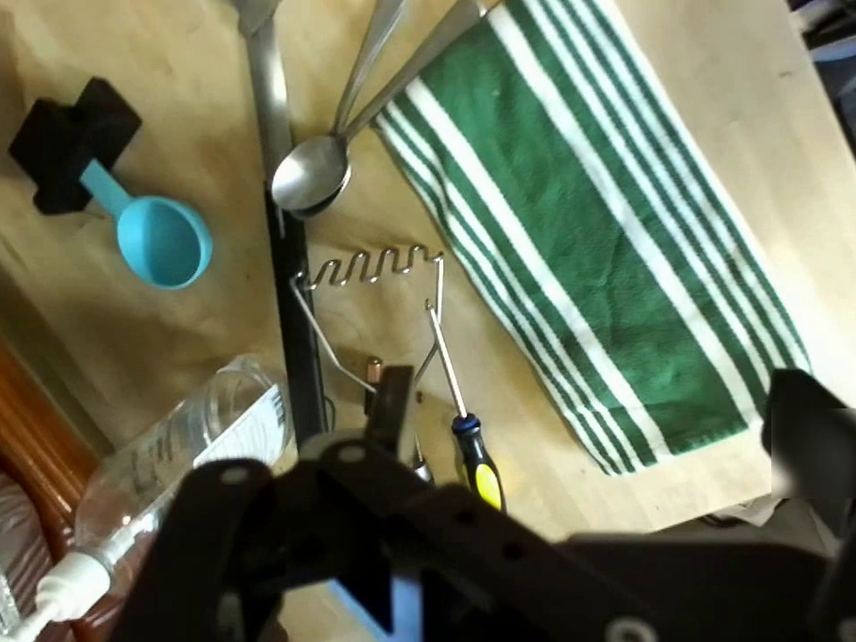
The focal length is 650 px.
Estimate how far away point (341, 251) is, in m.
0.495
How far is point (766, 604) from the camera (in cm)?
8.3
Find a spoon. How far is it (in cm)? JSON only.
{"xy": [312, 175], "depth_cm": 46.5}
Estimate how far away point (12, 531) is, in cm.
53.0
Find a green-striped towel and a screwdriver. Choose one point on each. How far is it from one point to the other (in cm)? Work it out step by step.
Green-striped towel: at (542, 145), depth ≈ 42.2 cm
Screwdriver: at (479, 466), depth ≈ 52.6 cm
Offset across the image ≈ 23.3 cm
Depth offset = 52.6 − 42.2 = 10.4 cm
Straight-line distance = √(offset across the image² + depth offset²) = √(23.3² + 10.4²) = 25.5 cm
